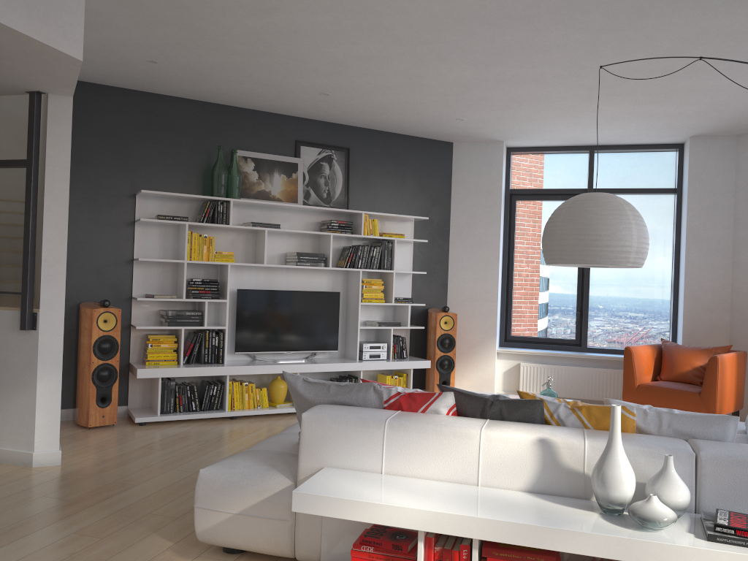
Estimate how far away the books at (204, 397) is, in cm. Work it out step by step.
Edge pixels: (205, 380), (201, 410)
True span ≈ 28.3 cm
Span in the image = sqrt((205 - 201)^2 + (410 - 380)^2) = 30 px
Focal length ≈ 650 px
Depth = focal length * true span / span in the image = 650 * 28.3 / 30 = 613.2 cm
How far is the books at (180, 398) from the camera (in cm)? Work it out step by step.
Edge pixels: (180, 384), (180, 412)
True span ≈ 25.5 cm
Span in the image = 412 - 384 = 28 px
Depth = focal length * true span / span in the image = 650 * 25.5 / 28 = 592.0 cm
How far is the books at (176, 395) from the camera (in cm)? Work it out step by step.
Edge pixels: (176, 382), (176, 412)
True span ≈ 27.9 cm
Span in the image = 412 - 382 = 30 px
Depth = focal length * true span / span in the image = 650 * 27.9 / 30 = 604.5 cm
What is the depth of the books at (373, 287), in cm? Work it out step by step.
Edge pixels: (362, 287), (384, 288)
True span ≈ 23.7 cm
Span in the image = sqrt((384 - 362)^2 + (288 - 287)^2) = 22 px
Depth = focal length * true span / span in the image = 650 * 23.7 / 22 = 700.2 cm
